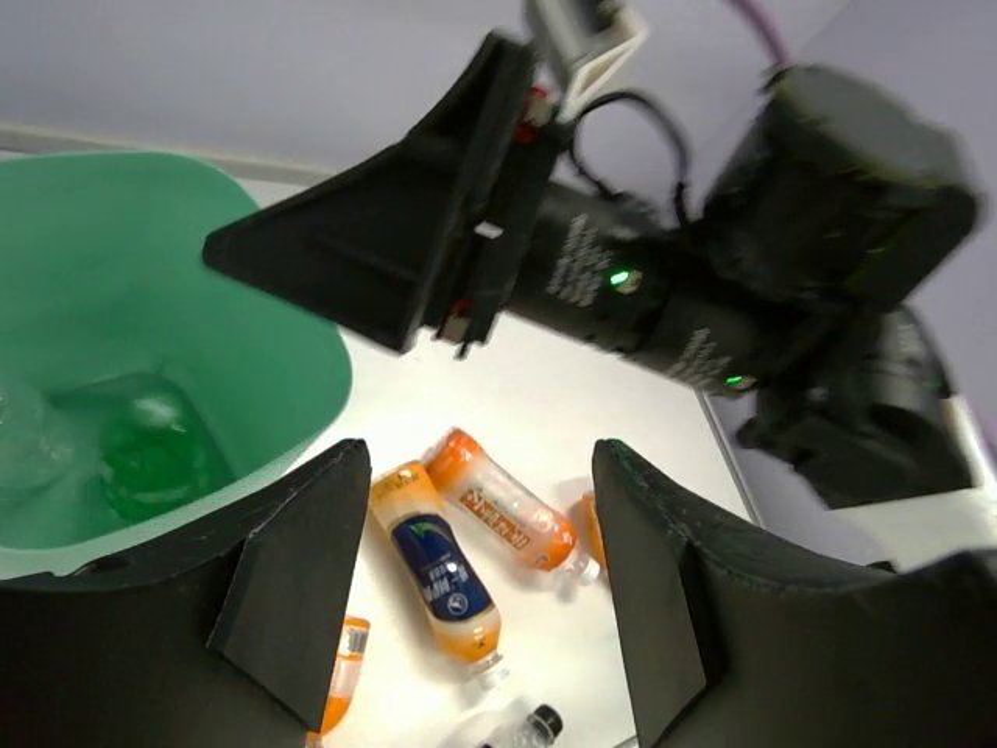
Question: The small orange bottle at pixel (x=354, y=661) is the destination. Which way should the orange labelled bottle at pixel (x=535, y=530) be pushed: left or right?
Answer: left

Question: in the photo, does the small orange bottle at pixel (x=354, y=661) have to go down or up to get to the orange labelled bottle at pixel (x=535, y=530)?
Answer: up

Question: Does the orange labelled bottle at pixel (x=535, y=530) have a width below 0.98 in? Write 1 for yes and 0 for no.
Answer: 0

